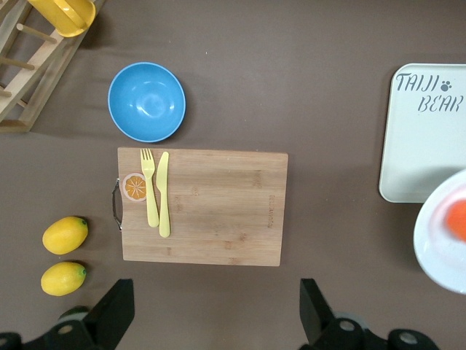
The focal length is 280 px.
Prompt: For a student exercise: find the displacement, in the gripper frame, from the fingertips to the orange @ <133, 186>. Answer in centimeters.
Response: left: 19.0, then up: 1.2, then forward: 39.1

